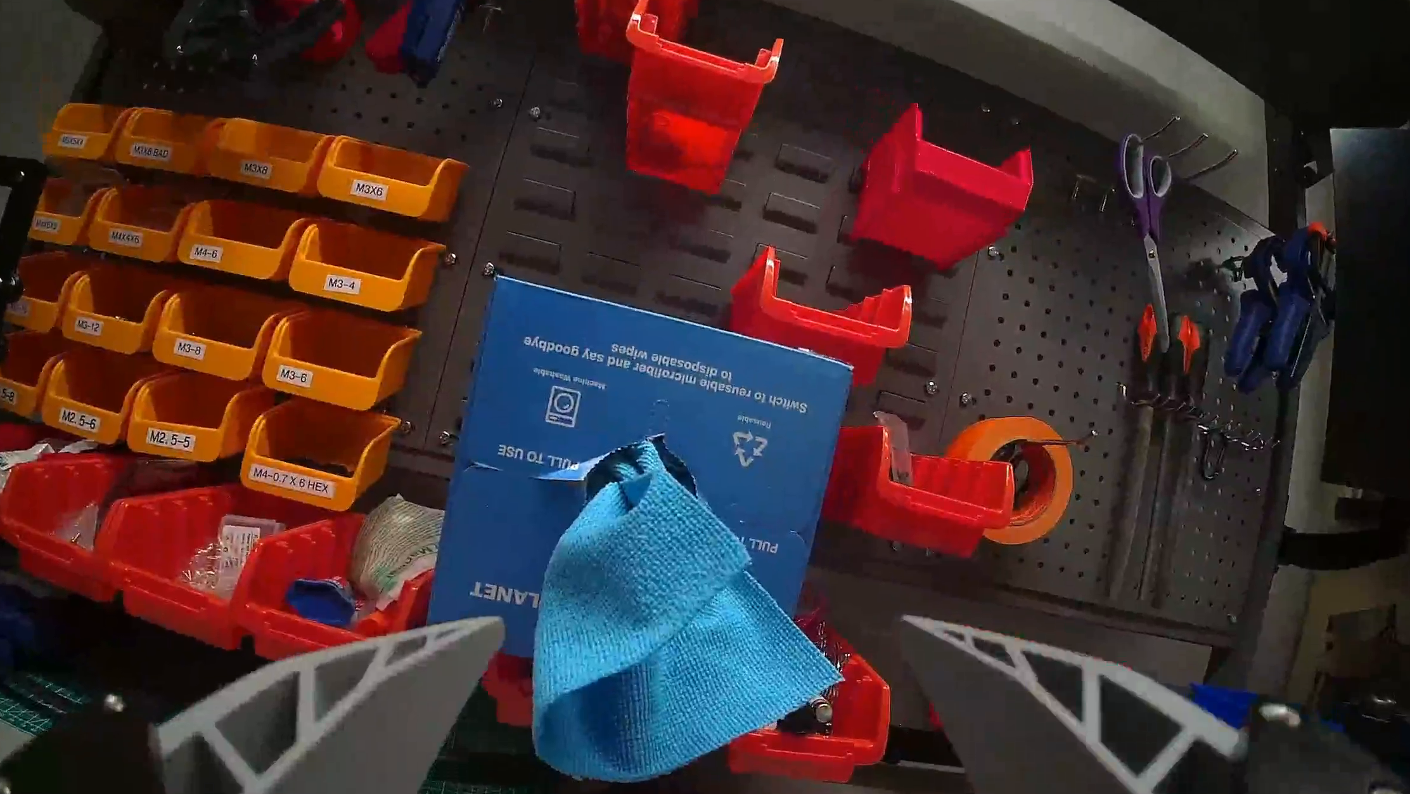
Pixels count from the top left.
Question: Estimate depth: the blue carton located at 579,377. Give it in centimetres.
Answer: 29.5 centimetres.

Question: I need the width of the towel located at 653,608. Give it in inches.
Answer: Somewhere near 3.3 inches.

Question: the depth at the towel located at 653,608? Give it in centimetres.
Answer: 20.5 centimetres from the camera.

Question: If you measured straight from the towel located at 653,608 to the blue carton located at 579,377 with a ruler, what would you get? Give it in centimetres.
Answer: My estimate is 13.3 centimetres.

